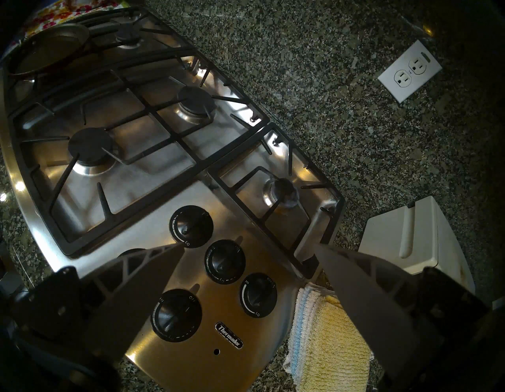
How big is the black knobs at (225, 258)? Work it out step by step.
Physical size ≈ 6.8 cm
Endpoints: (225, 239), (225, 284)
Size in the image = 284 - 239 = 45 px
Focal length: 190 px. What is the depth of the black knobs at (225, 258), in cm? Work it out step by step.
Distance from the camera = focal length · physical size / size in the image = 190 · 6.8 / 45 = 28.7 cm
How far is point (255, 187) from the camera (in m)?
0.382
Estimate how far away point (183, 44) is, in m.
0.463
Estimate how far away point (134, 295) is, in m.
0.069
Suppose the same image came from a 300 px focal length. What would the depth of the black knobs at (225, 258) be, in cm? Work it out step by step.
Distance from the camera = focal length · physical size / size in the image = 300 · 6.8 / 45 = 45.3 cm
